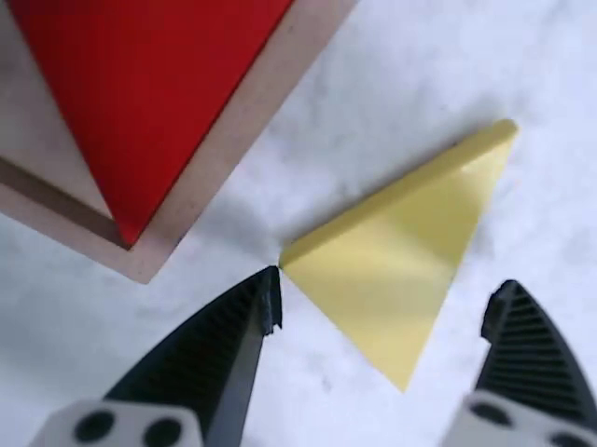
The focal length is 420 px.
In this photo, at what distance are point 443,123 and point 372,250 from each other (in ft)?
0.12

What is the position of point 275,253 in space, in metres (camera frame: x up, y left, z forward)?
(-0.009, 0.010, 0.127)

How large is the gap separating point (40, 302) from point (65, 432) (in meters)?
0.09

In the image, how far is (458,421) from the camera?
0.07m

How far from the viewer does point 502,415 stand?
7.3 cm

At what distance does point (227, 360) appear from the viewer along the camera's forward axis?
0.09m

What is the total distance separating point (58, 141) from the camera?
109 millimetres

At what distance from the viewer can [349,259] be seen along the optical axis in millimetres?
114

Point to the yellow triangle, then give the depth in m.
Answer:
[401, 248], 0.111 m

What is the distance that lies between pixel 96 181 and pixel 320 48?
0.06 meters

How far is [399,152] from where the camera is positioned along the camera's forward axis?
0.11 metres

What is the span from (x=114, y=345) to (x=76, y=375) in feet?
0.10

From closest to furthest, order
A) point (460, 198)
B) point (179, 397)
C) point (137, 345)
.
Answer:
1. point (179, 397)
2. point (460, 198)
3. point (137, 345)

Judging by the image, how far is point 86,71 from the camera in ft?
0.30

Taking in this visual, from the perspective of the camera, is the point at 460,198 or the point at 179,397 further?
the point at 460,198

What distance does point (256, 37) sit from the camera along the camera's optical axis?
8.4 centimetres

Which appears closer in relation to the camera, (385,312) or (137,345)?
(385,312)

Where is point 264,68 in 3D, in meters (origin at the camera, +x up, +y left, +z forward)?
(0.032, 0.009, 0.088)
